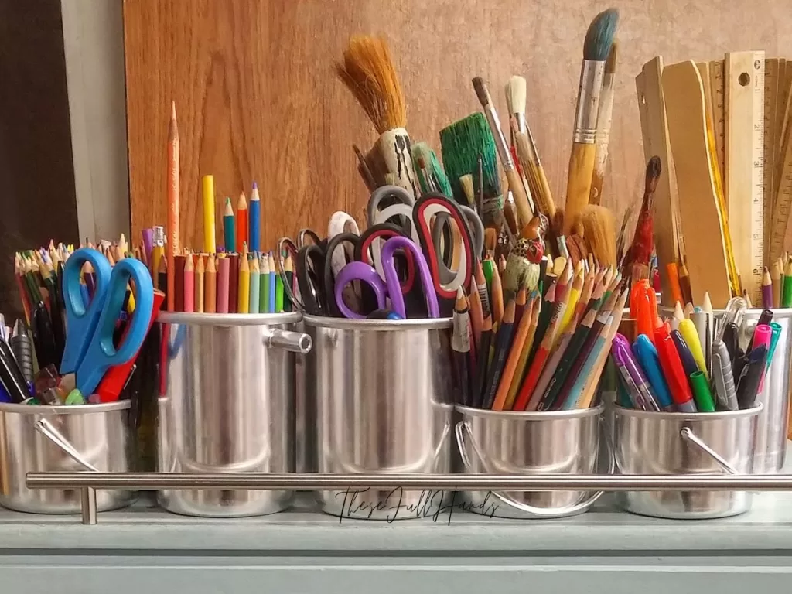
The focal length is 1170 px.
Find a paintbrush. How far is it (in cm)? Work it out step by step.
Location: (588, 113)
Edges: (568, 233), (602, 11)
Size in pixels = sqrt((602 - 568)^2 + (233 - 11)^2) = 225 px
Actual size ≈ 16.0 cm
Distance from the camera = focal length * actual size / size in pixels = 1170 * 16.0 / 225 = 83.2 cm
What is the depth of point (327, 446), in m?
0.765
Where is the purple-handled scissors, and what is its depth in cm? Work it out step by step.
Location: (389, 281)
Edges: (335, 286), (431, 276)
Size in pixels = sqrt((431 - 335)^2 + (286 - 276)^2) = 97 px
Actual size ≈ 6.1 cm
Distance from the camera = focal length * actual size / size in pixels = 1170 * 6.1 / 97 = 73.6 cm
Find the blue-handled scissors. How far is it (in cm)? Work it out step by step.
Location: (103, 316)
Edges: (86, 395), (117, 262)
Size in pixels = sqrt((117 - 86)^2 + (395 - 262)^2) = 137 px
Actual size ≈ 8.6 cm
Distance from the camera = focal length * actual size / size in pixels = 1170 * 8.6 / 137 = 73.4 cm
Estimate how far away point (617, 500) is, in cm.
78.0
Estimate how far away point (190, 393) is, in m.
0.752
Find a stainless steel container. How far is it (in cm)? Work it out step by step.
Location: (229, 406)
Edges: (218, 516), (237, 315)
Size in pixels = sqrt((237 - 218)^2 + (516 - 315)^2) = 202 px
Actual size ≈ 12.9 cm
Distance from the camera = focal length * actual size / size in pixels = 1170 * 12.9 / 202 = 74.7 cm
